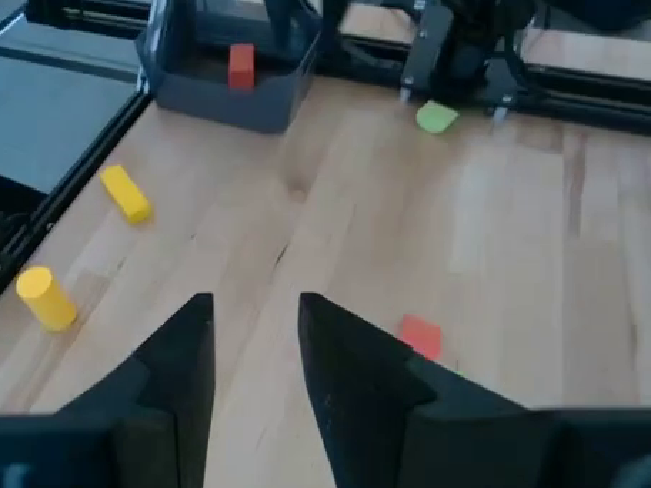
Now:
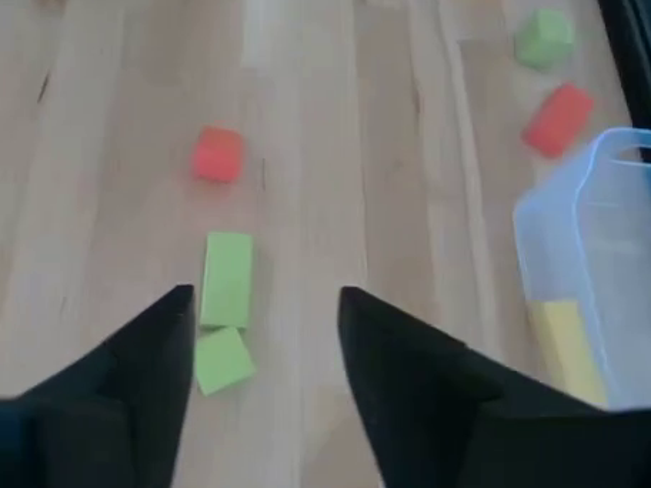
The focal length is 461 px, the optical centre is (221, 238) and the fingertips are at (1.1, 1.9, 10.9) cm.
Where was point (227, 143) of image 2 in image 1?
[427, 333]
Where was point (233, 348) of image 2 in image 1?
out of view
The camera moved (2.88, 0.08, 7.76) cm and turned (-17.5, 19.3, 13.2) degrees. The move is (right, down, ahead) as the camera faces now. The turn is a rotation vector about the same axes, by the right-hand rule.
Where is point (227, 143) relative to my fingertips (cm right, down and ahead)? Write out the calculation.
Match in image 1: (427, 333)
Lens distortion: small
Without the rotation = (427, 333) rotated by (17.5, -19.3, -13.2) degrees = (258, 161)
Shift in x = 258 - 227 = 31 px
Pixels from centre = 258 - 221 = 37 px
Depth = (focal length * move right - pixels from centre * move ahead) / shift = (461 * 2.88 - 37 * 7.76) / 31 = (1327.68 - 287.12) / 31 = 1040.56 / 31 = 33.6 cm
Right of the camera = (x - centre x) * depth / focal length = (227 - 221) * 33.6 / 461 = 0.4 cm
Down from the camera = (y - centre y) * depth / focal length = (143 - 238) * 33.6 / 461 = -6.9 cm
From the fingertips = (right, down, depth) - fingertips = (0.4, -6.9, 33.6) - (1.1, 1.9, 10.9) = (-0.7, -8.8, 22.7) cm
Is that point where the fingertips would close? no
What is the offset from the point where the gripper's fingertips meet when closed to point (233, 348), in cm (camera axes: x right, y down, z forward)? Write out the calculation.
Match in image 1: out of view, so can't triangulate
Estimated depth: about 27.3 cm
Right of the camera = (x - centre x) * depth / focal length = (233 - 221) * 27.3 / 461 = 0.7 cm
Down from the camera = (y - centre y) * depth / focal length = (348 - 238) * 27.3 / 461 = 6.5 cm
From the fingertips = (right, down, depth) - fingertips = (0.7, 6.5, 27.3) - (1.1, 1.9, 10.9) = (-0.4, 4.6, 16.4) cm
Is that point where the fingertips would close? no
